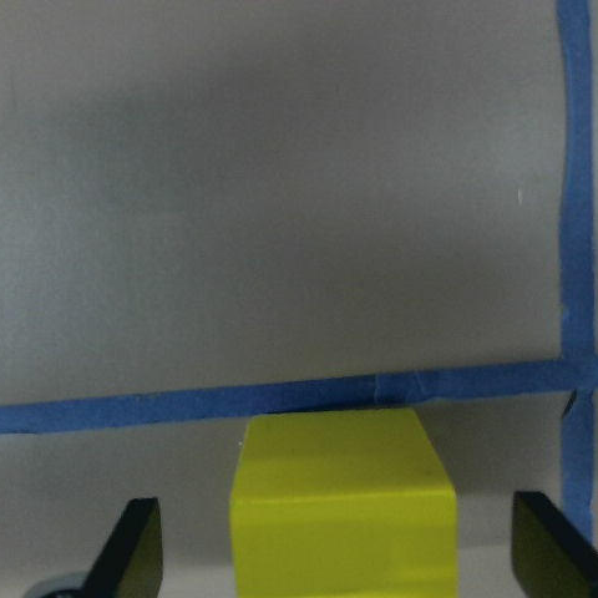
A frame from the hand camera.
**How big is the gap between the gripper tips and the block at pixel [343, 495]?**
3.9 centimeters

